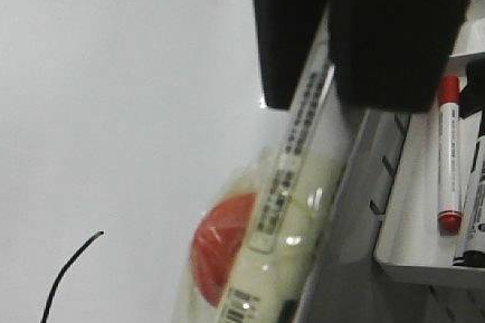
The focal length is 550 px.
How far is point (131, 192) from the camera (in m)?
0.24
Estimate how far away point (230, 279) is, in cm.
11.1
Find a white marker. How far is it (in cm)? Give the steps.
Position in the image: (276, 256)
Edges: (232, 269), (300, 293)
Apparent size = sqrt((300 - 232)**2 + (293 - 269)**2) = 72 px
Real size ~ 1.4 cm
Depth = focal length * real size / apparent size = 550 * 1.4 / 72 = 10.7 cm
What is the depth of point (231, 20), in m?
0.28
